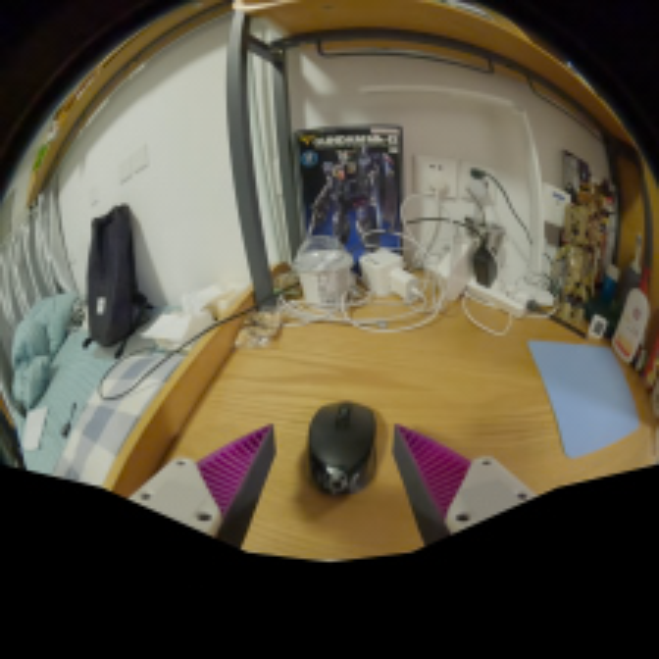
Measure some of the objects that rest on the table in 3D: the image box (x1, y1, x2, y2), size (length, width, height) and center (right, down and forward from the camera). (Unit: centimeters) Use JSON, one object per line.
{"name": "black computer mouse", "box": [309, 400, 377, 494], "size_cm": [8.7, 5.6, 3.8], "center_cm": [1.1, 10.5, 21.0]}

